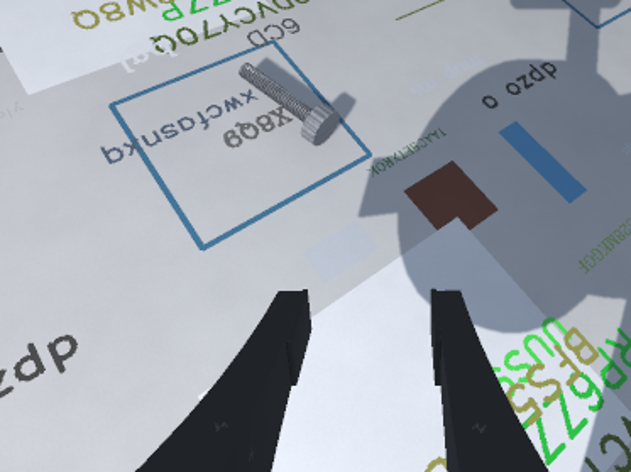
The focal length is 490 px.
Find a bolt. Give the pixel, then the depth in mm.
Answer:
(313, 120), 220 mm

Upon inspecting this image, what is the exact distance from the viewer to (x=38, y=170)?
0.227 m

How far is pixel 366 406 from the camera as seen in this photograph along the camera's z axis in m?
0.187

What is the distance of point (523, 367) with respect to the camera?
193 mm

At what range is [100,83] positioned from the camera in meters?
0.248

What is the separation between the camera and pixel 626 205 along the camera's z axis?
22.5cm

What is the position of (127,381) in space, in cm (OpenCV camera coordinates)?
(-6.3, 5.0, 19.1)

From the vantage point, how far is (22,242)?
0.213 m

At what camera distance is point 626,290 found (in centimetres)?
20.7

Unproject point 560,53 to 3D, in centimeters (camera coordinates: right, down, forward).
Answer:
(14.8, -11.0, 26.9)

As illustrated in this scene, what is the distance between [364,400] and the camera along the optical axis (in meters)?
0.188
